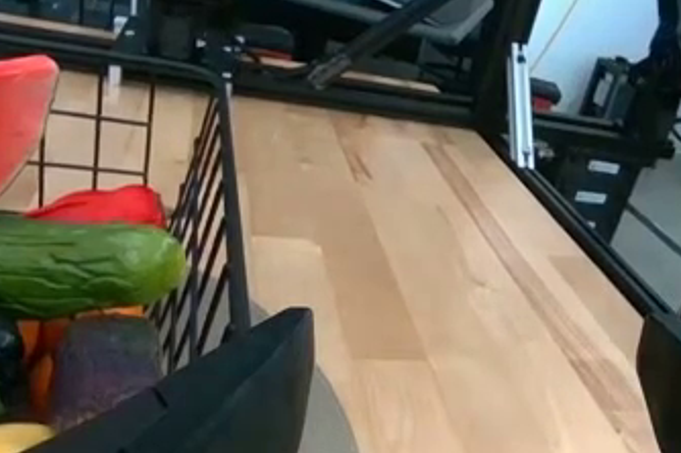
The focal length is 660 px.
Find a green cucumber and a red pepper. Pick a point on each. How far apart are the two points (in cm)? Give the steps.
Green cucumber: pixel (54, 270), depth: about 24.8 cm
Red pepper: pixel (131, 203), depth: about 33.7 cm
Difference in the image plane: about 3.0 cm
Depth difference = 33.7 - 24.8 = 8.9 cm
Straight-line distance = sqrt(difference in the image plane^2 + depth difference^2) = sqrt(3.0^2 + 8.9^2) = 9.4 cm
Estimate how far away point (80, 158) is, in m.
0.504
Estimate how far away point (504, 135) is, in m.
0.813
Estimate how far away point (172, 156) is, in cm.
55.3
